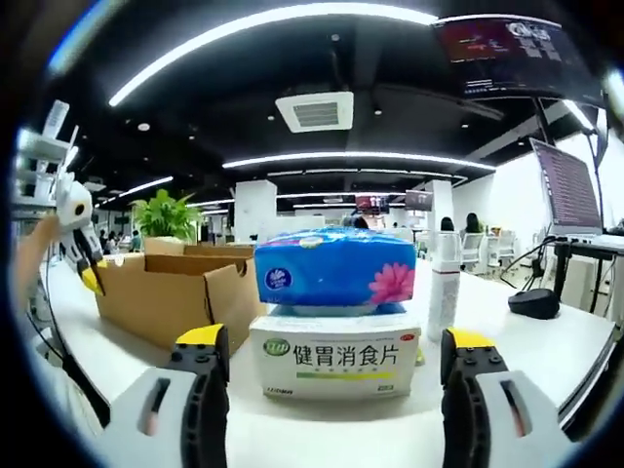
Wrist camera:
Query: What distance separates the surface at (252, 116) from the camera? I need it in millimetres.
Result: 2543 mm
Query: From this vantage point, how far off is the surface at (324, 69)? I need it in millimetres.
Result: 1751 mm
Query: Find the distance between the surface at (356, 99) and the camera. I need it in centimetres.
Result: 234.2 cm
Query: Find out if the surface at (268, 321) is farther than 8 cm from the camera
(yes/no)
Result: yes
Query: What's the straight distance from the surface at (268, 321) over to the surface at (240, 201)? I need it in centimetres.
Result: 539.5 cm
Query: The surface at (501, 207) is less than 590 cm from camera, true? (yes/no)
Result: yes
